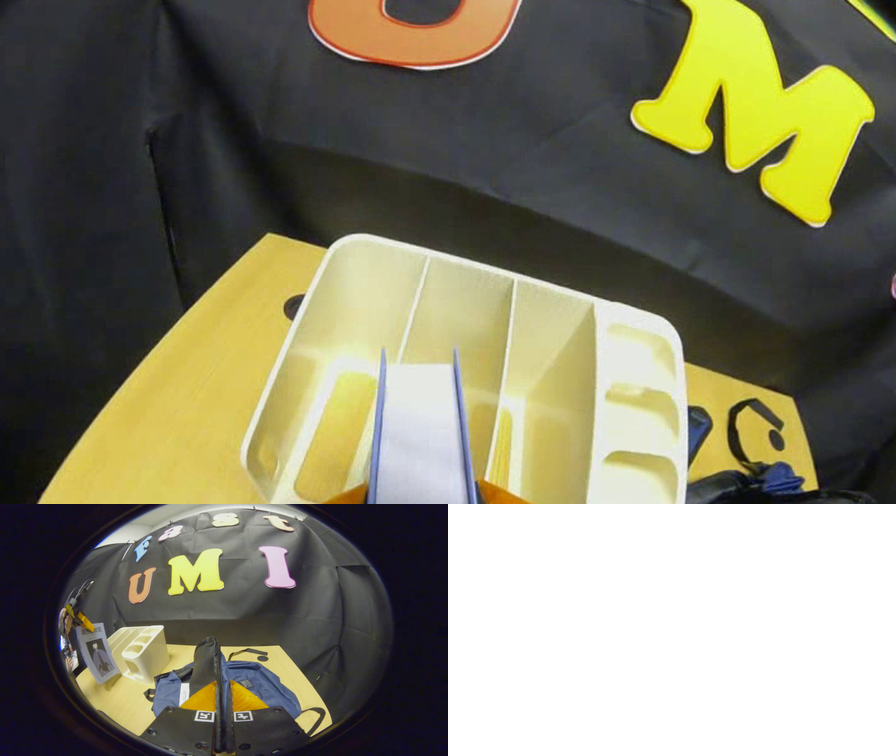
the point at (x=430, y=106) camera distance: 47.0 cm
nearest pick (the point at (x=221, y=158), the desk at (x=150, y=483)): the desk at (x=150, y=483)
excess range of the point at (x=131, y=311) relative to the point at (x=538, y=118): 11.7 cm
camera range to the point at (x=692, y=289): 51.2 cm
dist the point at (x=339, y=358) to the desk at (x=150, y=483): 27.4 cm
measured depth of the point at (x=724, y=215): 45.1 cm
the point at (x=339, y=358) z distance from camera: 43.1 cm
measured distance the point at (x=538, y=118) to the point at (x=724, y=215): 28.7 cm
